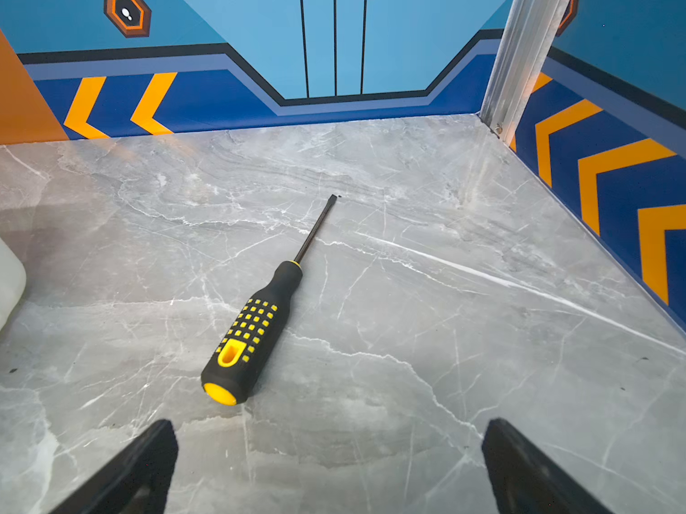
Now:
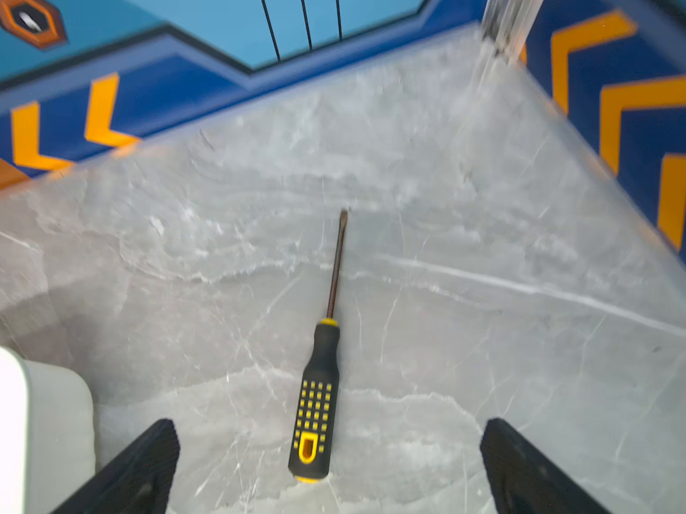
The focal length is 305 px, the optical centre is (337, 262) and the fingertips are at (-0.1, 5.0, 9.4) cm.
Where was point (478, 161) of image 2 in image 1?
[464, 184]
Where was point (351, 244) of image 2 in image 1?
[334, 219]
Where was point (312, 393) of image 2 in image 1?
[254, 309]
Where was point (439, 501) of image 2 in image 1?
[374, 473]
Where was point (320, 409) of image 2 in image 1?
[257, 323]
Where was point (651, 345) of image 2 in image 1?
[638, 353]
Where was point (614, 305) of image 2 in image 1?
[595, 311]
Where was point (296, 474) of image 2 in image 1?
[208, 384]
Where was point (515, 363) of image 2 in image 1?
[485, 343]
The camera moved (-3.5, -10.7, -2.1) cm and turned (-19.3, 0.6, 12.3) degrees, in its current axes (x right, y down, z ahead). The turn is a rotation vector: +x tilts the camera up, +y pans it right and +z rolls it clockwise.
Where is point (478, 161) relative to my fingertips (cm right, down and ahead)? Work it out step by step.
Match in image 1: (464, 184)
Lens distortion: small
With the camera's turn undone = (464, 184) rotated by (19.3, -0.6, -12.3) degrees = (448, 28)
Shift in y = 28 - 161 = -133 px
Pixels from centre = 28 - 262 = -234 px
Depth = (focal length * move down - pixels from centre * move ahead) / shift = (305 * (-10.7) - (-234) * (-2.1)) / (-133) = (-3263.5 - 491.4) / (-133) = -3754.9 / (-133) = 28.2 cm
Right of the camera: about 13.1 cm
Down from the camera: about -8.8 cm
From the fingertips = (right, down, depth) - fingertips = (13.1, -8.8, 28.2) - (-0.1, 5.0, 9.4) = (13.2, -13.8, 18.8) cm
Between the fingers? no
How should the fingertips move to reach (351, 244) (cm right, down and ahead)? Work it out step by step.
Match in image 1: (334, 219)
Lens distortion: small
With the camera's turn undone = (334, 219) rotated by (19.3, -0.6, -12.3) degrees = (308, 108)
Shift in y = 108 - 244 = -136 px
Pixels from centre = 108 - 262 = -154 px
Depth = (focal length * move down - pixels from centre * move ahead) / shift = (305 * (-10.7) - (-154) * (-2.1)) / (-136) = (-3263.5 - 323.4) / (-136) = -3586.9 / (-136) = 26.4 cm
Right of the camera = (x - centre x) * depth / focal length = (351 - 337) * 26.4 / 305 = 1.2 cm
Down from the camera = (y - centre y) * depth / focal length = (244 - 262) * 26.4 / 305 = -1.6 cm
From the fingertips = (right, down, depth) - fingertips = (1.2, -1.6, 26.4) - (-0.1, 5.0, 9.4) = (1.3, -6.6, 17.0) cm
Between the fingers? no
